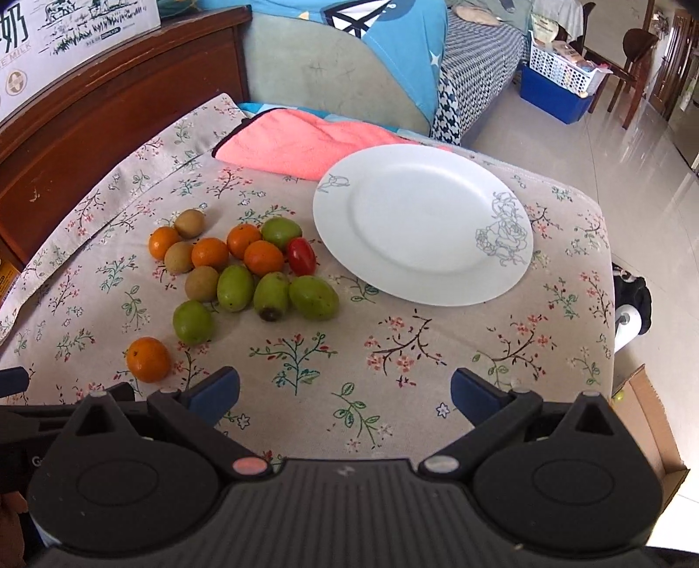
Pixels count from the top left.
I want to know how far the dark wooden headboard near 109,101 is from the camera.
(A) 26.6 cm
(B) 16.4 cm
A
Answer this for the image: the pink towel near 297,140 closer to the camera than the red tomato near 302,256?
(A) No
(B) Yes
A
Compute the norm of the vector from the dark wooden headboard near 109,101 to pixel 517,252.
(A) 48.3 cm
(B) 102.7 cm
A
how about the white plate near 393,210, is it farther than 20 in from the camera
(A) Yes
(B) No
B
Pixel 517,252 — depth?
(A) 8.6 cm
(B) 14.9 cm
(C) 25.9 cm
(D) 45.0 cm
C
